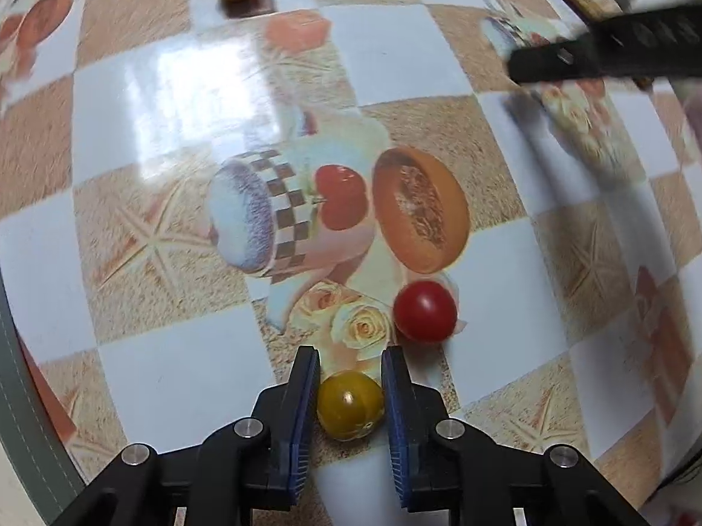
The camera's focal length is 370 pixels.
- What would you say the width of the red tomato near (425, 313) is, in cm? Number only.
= 2.2
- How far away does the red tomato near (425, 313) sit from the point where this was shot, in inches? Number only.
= 4.8
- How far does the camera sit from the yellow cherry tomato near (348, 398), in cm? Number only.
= 10.7
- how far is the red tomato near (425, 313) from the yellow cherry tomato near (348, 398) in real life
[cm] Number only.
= 3.8
